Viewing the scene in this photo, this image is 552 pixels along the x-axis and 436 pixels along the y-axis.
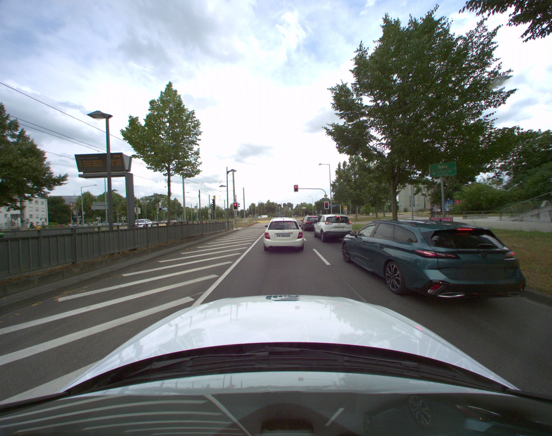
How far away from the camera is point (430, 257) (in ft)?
11.1

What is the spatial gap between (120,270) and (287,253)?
5.49 metres

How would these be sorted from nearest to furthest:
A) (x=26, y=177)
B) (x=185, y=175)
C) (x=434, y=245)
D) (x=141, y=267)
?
(x=434, y=245)
(x=141, y=267)
(x=185, y=175)
(x=26, y=177)

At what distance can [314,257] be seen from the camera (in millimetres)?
7634

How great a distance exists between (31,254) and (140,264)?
251 centimetres

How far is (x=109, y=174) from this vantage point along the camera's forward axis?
741cm

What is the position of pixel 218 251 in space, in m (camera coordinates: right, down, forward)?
(-2.70, 1.52, 9.15)

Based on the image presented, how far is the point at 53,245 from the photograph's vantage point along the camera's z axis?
15.7 feet

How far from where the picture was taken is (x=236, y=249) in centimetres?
974

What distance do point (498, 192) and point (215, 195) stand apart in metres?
49.9

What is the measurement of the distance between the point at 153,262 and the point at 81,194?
85.2 metres

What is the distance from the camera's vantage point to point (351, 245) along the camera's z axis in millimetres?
6313

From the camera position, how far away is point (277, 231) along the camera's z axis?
8421mm

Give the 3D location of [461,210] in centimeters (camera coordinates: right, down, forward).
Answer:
(3730, -122, 4241)

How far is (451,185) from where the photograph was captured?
163ft

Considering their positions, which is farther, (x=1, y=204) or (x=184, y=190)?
(x=184, y=190)

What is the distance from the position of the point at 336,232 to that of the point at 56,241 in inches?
414

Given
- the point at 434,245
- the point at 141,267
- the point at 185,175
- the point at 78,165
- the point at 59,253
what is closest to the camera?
the point at 434,245

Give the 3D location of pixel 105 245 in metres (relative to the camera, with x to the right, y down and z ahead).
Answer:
(-5.22, 0.85, 6.19)

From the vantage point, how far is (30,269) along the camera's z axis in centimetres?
432

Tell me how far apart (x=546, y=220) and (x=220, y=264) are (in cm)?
2395

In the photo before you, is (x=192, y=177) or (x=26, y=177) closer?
(x=192, y=177)

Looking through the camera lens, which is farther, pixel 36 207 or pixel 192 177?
pixel 36 207
